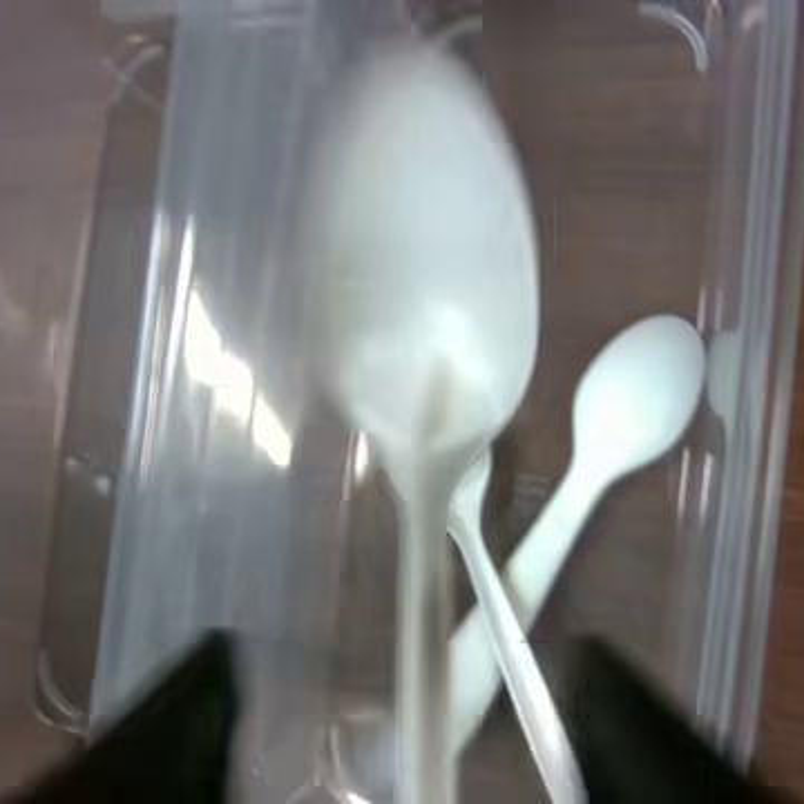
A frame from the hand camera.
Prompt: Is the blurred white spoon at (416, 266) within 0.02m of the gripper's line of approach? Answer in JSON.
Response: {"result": true}

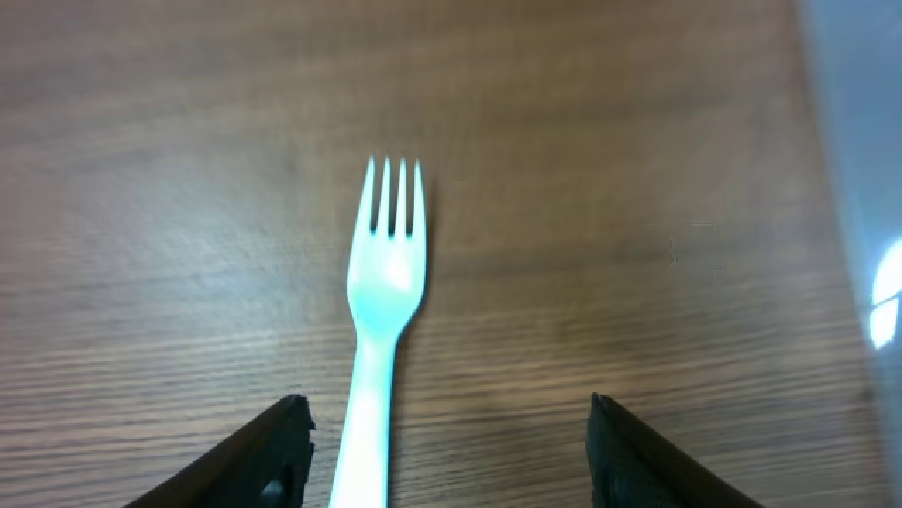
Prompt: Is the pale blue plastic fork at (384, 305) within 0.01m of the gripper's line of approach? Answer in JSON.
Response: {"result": false}

